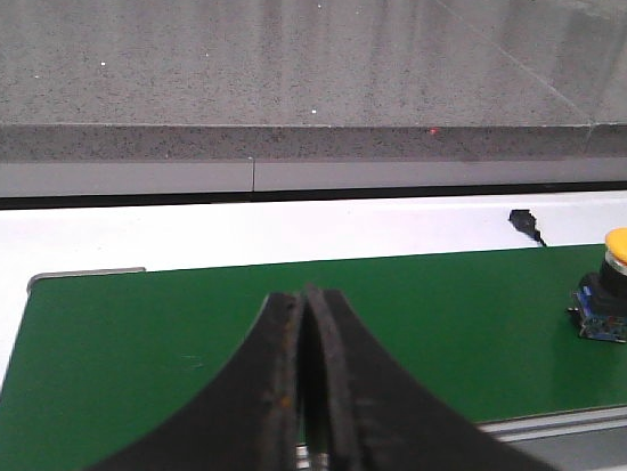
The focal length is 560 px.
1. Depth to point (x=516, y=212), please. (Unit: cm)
63.6 cm
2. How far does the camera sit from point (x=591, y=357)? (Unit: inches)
15.1 in
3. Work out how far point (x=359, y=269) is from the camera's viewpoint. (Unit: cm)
43.8 cm
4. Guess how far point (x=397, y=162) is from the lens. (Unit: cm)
62.0 cm
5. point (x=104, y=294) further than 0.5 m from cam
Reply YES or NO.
NO
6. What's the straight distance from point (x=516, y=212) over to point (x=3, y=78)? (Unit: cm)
57.5 cm
